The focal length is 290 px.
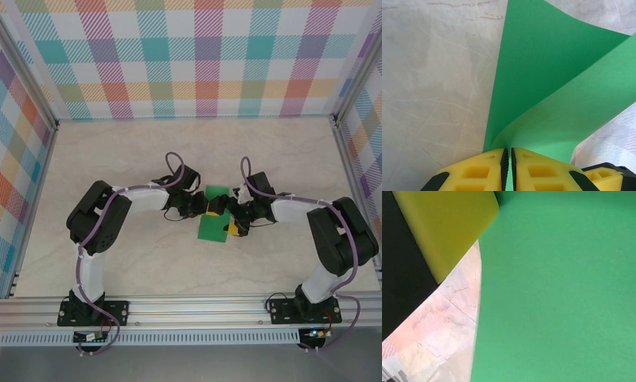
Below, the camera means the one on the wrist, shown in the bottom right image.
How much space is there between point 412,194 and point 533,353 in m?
0.091

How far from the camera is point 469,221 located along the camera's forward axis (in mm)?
97

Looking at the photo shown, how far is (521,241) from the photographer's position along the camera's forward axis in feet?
0.374

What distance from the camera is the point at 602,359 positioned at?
4.25 inches

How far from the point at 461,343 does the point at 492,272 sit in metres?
0.083

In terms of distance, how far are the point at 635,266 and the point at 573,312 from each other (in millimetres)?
31

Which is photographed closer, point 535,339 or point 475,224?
point 475,224

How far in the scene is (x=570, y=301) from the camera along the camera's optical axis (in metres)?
0.108

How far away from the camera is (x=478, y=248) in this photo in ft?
0.450

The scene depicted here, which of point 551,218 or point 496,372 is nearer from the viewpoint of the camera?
point 551,218

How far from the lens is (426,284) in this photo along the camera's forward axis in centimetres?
8.9

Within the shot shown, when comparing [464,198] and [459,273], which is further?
[459,273]

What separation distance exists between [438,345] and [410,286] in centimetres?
16.0

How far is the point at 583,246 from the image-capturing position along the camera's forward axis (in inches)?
3.69

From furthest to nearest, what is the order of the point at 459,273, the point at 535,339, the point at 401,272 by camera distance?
the point at 459,273
the point at 535,339
the point at 401,272

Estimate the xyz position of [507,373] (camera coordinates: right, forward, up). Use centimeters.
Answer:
(-0.1, 16.8, -5.0)

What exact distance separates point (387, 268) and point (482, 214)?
3.8cm

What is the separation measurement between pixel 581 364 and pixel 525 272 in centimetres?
4.3

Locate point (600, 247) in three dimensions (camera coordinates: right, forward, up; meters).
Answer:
(0.027, 0.090, 0.011)

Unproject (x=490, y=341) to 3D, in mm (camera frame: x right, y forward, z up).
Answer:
(-11, 167, -31)

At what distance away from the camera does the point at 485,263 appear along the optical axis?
138mm

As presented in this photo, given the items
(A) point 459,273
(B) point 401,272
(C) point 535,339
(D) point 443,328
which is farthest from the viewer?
(D) point 443,328

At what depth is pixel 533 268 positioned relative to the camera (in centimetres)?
11.5
